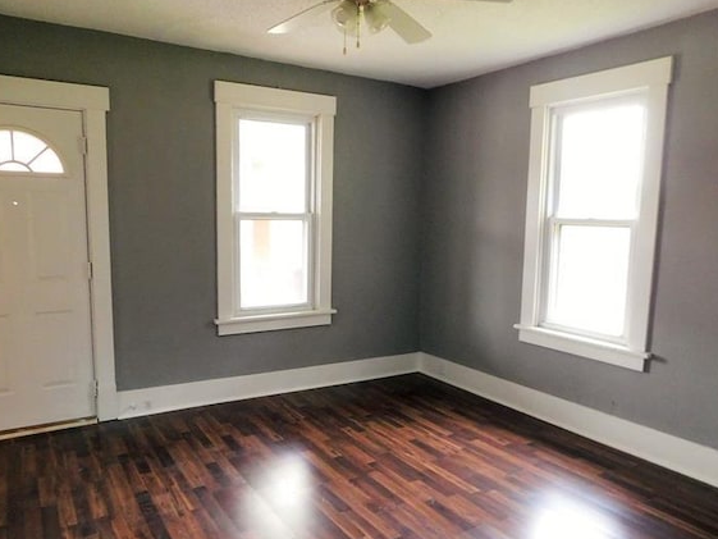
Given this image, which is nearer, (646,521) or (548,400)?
(646,521)

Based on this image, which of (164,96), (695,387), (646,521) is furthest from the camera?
(164,96)

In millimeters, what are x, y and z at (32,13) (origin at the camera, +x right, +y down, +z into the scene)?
(-1850, -1449, 3065)

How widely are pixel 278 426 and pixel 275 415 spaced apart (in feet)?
0.70

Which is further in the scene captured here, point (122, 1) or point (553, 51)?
point (553, 51)

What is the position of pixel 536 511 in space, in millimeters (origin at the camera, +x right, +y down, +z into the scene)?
(862, 1173, 2586)

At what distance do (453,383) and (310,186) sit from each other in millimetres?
2043

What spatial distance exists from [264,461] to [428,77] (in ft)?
10.3

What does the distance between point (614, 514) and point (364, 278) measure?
260 centimetres

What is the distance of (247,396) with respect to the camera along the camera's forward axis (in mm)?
4081

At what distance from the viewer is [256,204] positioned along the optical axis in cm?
409

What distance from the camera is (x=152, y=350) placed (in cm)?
370

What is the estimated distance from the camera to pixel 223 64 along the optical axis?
3.80m

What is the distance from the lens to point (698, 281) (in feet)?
9.73

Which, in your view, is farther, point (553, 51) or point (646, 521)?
point (553, 51)

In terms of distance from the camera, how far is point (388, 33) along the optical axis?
3.30 m

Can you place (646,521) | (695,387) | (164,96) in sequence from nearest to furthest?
(646,521)
(695,387)
(164,96)

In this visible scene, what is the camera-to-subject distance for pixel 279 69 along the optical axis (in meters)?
4.02

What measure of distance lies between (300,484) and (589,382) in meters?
1.99

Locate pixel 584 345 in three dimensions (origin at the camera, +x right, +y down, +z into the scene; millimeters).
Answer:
(1471, 495, 3516)

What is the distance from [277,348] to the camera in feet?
13.8

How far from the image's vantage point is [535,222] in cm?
382

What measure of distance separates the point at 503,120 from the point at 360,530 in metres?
3.03
